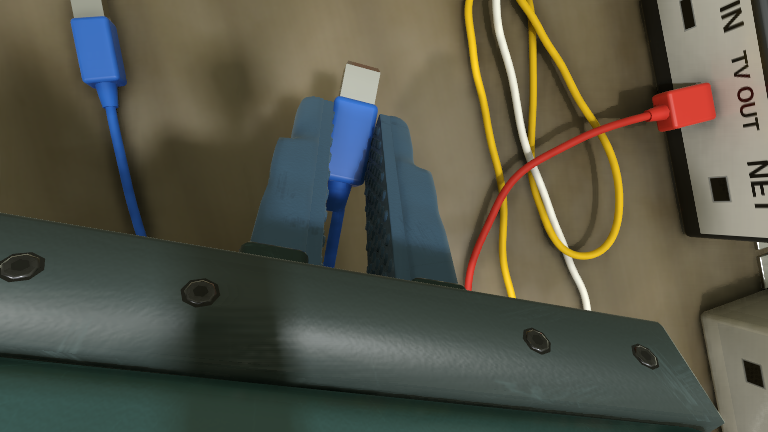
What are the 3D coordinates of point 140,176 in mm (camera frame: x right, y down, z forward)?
(-113, -18, 203)

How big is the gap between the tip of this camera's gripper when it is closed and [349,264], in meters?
0.093

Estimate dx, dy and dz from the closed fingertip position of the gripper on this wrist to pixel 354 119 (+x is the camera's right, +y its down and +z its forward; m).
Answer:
(0.002, -0.003, -0.005)

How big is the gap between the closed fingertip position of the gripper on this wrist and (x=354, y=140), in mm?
7

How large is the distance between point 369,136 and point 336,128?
11 mm

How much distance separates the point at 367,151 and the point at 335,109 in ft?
0.056

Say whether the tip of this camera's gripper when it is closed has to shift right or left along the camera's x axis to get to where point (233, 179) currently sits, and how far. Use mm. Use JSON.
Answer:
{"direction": "left", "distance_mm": 61}

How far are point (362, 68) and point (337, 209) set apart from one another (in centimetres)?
4.8

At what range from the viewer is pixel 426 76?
0.233 metres

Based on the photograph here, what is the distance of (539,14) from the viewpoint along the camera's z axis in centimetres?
24.7

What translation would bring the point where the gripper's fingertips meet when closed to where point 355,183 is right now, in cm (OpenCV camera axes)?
(0.2, 1.8, -0.4)

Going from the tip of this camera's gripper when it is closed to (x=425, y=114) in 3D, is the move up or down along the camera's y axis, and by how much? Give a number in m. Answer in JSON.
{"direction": "up", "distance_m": 0.026}

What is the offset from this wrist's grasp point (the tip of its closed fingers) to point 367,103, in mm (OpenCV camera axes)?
(6, -9, -4)

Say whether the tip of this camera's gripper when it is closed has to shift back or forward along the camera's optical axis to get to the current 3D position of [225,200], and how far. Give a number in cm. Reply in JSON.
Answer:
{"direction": "forward", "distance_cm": 6.2}

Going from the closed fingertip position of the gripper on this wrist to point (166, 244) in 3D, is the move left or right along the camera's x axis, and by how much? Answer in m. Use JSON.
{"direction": "left", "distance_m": 0.019}

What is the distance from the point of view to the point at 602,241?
259 mm

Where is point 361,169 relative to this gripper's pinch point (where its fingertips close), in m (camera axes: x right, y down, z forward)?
(0.004, 0.013, -0.005)

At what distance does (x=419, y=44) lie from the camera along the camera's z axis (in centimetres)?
23.2

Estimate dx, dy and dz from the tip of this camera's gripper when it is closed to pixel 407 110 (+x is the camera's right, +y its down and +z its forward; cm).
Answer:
(2.4, -2.7, 8.1)

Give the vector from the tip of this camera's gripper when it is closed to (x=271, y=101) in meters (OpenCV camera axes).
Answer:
(-0.044, -0.028, 0.066)
